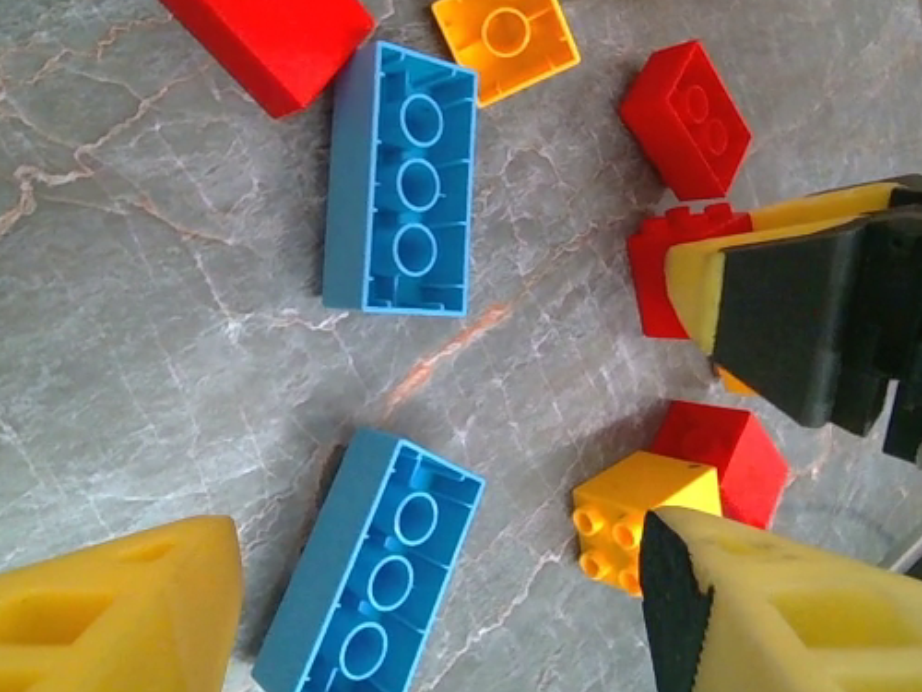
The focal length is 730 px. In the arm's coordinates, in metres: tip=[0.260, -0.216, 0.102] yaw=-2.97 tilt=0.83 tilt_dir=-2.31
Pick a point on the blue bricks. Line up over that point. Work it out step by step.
Blue bricks: pixel (402, 176)
Going straight down, the gripper lands at: (179, 442)
Gap right in the image ≈ 0.052 m
Gap up in the image ≈ 0.063 m
Image right, in the arm's axes = (cos(yaw), sin(yaw)) = (cos(-2.97), sin(-2.97)) = (-0.985, -0.171)
Image up, in the arm's axes = (-sin(yaw), cos(yaw)) = (0.171, -0.985)
Move = gap right × image right + gap up × image up = 0.052 × (-0.985, -0.171) + 0.063 × (0.171, -0.985) = (-0.040, -0.071) m
Target = tip + move = (0.260, -0.216) + (-0.040, -0.071) = (0.220, -0.287) m
Distance to move = √((-0.040)² + (-0.071)²) = 0.081 m
Lined up already (within 0.02 m)? 0.081 ≥ 0.02, so no
